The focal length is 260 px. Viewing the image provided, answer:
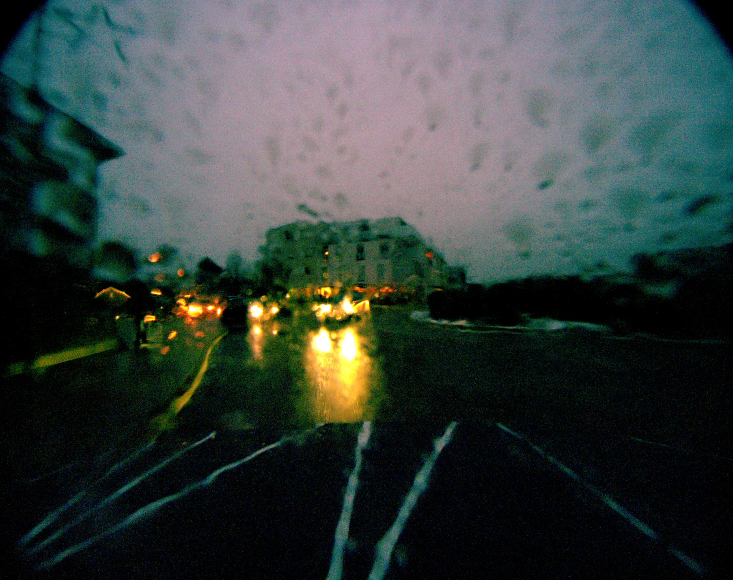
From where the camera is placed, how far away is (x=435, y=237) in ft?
188

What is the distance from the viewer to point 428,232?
56.7 m

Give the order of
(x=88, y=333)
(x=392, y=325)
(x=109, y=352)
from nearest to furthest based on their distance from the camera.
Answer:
(x=88, y=333)
(x=109, y=352)
(x=392, y=325)

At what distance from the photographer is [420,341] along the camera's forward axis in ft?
27.8

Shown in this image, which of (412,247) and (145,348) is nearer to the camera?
(145,348)

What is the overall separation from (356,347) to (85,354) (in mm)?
6292

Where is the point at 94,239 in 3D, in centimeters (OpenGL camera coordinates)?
(-1098, 213, -1035)

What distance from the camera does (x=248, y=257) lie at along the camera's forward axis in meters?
39.8

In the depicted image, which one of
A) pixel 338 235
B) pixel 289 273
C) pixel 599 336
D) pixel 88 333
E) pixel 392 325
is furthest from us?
pixel 338 235

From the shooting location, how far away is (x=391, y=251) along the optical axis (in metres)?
35.7

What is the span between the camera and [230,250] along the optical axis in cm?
3911

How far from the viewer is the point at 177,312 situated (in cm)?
794

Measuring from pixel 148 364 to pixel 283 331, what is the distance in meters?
5.98

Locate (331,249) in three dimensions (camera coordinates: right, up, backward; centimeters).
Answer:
(-570, 673, -3980)

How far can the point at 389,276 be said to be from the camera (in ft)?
118

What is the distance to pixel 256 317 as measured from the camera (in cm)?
1514

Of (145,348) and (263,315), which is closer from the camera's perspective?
(145,348)

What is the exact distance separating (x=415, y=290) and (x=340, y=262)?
12081mm

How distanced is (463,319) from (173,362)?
35.9 feet

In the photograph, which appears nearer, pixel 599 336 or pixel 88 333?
pixel 88 333

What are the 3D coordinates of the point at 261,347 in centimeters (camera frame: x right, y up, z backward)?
(-341, -175, -822)

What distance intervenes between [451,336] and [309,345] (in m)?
4.81

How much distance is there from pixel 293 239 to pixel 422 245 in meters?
21.1
